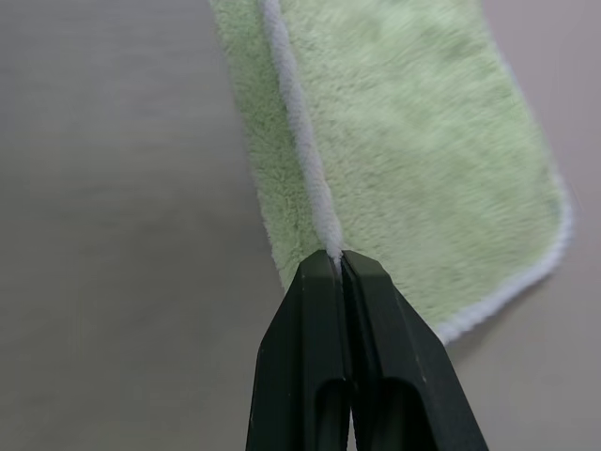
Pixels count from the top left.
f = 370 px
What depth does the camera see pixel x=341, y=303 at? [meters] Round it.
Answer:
I'd estimate 0.07 m.
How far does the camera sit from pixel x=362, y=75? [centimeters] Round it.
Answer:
Somewhere near 13 cm.
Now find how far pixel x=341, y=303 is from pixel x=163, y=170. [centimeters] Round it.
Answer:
Around 11 cm.
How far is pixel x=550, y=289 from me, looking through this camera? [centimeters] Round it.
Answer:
17 cm from the camera.
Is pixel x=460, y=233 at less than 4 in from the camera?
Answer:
No
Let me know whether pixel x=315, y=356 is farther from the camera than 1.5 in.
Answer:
Yes
